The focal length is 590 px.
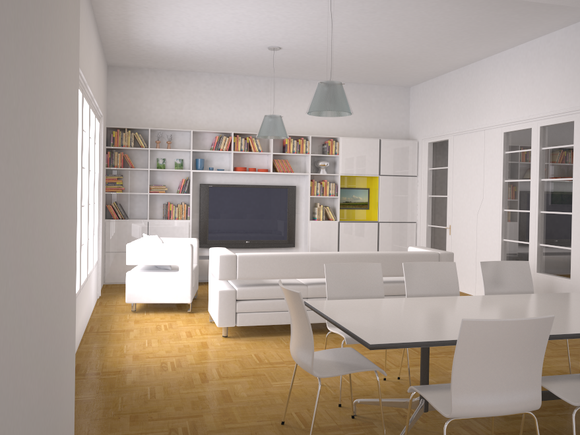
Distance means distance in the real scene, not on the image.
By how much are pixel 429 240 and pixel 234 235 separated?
3.38 metres

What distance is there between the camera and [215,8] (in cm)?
640

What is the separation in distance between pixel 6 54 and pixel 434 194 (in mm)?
9365

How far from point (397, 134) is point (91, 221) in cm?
594

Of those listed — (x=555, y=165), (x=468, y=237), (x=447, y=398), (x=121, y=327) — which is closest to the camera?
(x=447, y=398)

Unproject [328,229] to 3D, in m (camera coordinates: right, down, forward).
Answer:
(0.67, 0.21, 10.12)

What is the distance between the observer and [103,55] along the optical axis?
8342 millimetres

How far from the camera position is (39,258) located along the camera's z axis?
2190 mm

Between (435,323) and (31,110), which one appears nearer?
(31,110)

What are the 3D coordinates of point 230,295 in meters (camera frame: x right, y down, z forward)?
(-0.59, 0.78, 5.88)

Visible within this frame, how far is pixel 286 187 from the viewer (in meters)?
10.1

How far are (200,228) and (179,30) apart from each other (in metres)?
3.53

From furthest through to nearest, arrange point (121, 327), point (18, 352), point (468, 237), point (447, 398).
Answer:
point (468, 237) > point (121, 327) > point (447, 398) > point (18, 352)

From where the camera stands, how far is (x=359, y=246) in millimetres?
10267

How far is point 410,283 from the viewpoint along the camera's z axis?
4677 millimetres

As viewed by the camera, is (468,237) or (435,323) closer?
(435,323)

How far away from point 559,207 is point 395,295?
7.86ft

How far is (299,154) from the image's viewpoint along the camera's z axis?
392 inches

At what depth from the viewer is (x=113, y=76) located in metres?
9.50

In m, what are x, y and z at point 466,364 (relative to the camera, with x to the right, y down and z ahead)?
(0.80, 0.66, 2.64)

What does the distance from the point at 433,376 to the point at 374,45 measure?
4720 mm

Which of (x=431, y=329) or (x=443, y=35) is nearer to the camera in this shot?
(x=431, y=329)

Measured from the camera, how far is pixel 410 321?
3.44 meters
